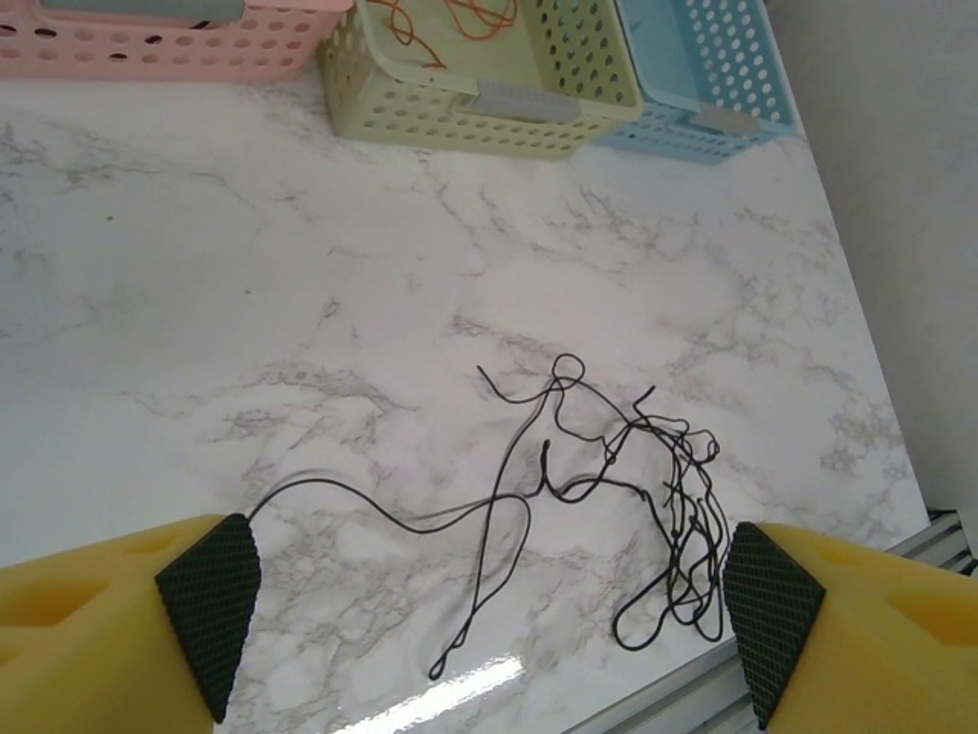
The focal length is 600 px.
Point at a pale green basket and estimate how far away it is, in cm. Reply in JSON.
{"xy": [531, 92], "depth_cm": 36.0}
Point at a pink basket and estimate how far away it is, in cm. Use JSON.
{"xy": [46, 45], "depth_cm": 27.2}
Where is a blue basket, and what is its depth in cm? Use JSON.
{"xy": [705, 54], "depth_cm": 60.3}
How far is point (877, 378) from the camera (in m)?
0.676
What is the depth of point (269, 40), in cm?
31.8
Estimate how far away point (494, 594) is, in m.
0.359
